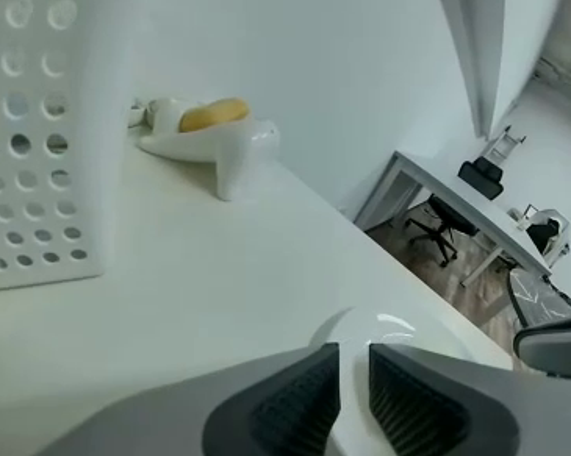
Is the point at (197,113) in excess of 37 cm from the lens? Nope.
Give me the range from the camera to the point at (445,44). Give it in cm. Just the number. 66.3
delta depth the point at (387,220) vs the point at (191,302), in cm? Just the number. 181.5
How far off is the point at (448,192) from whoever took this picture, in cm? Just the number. 94.6
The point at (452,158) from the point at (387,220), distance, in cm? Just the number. 140.4
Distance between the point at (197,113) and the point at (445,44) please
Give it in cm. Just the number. 103.5
